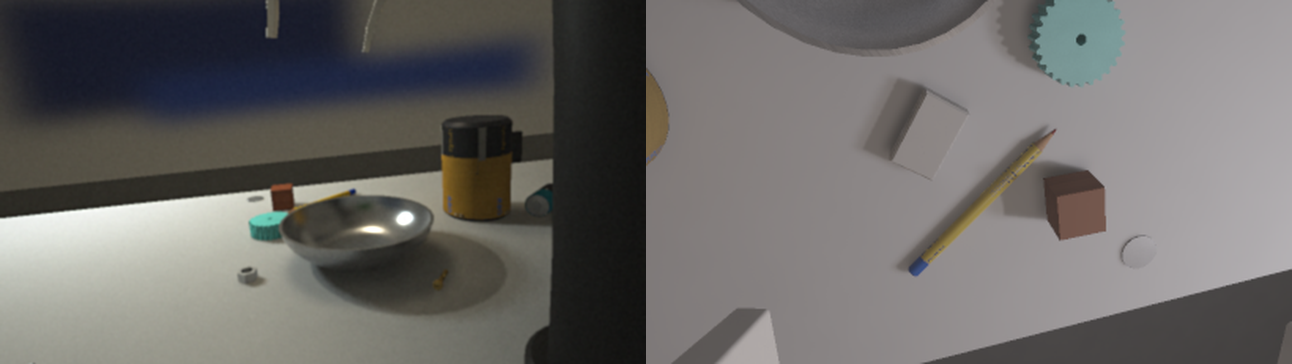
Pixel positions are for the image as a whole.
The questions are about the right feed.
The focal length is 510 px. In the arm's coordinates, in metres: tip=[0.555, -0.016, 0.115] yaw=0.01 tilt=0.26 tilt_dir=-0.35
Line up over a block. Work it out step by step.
Block: at (928, 134)
Spot straight below the gripper: (943, 116)
Error right in the picture ≈ -0.008 m
Error up in the picture ≈ -0.009 m
Picture right, in the arm's axes = (cos(yaw), sin(yaw)) = (cos(0.01), sin(0.01)) = (1.000, 0.010)
Picture up, in the arm's axes = (-sin(yaw), cos(yaw)) = (-0.010, 1.000)
Move = error right × picture right + error up × picture up = -0.008 × (1.000, 0.010) + (-0.009) × (-0.010, 1.000) = (-0.008, -0.009) m
Target = tip + move = (0.555, -0.016) + (-0.008, -0.009) = (0.547, -0.025) m
Distance to move = √((-0.008)² + (-0.009)²) = 0.012 m
Lined up before the move (within 0.02 m)? 0.012 < 0.02, so yes
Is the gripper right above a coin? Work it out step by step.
Coin: at (1138, 251)
Spot straight below the gripper: (943, 116)
Error right in the picture ≈ 0.130 m
Error up in the picture ≈ -0.102 m
Picture right, in the arm's axes = (cos(yaw), sin(yaw)) = (cos(0.01), sin(0.01)) = (1.000, 0.010)
Picture up, in the arm's axes = (-sin(yaw), cos(yaw)) = (-0.010, 1.000)
Move = error right × picture right + error up × picture up = 0.130 × (1.000, 0.010) + (-0.102) × (-0.010, 1.000) = (0.131, -0.101) m
Target = tip + move = (0.555, -0.016) + (0.131, -0.101) = (0.686, -0.117) m
Distance to move = √(0.131² + (-0.101)²) = 0.165 m
Lined up (within 0.02 m)? 0.165 ≥ 0.02, so no
